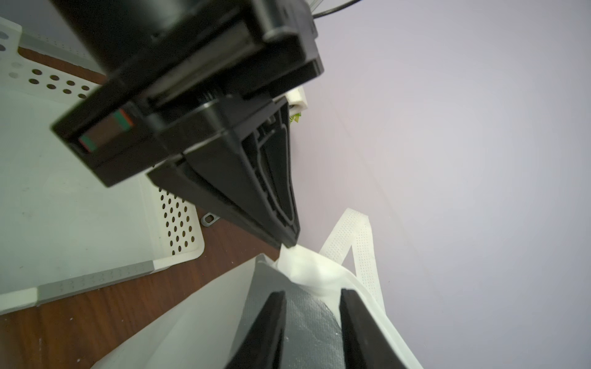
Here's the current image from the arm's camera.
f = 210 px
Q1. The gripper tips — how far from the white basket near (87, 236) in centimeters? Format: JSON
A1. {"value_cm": 34.0}

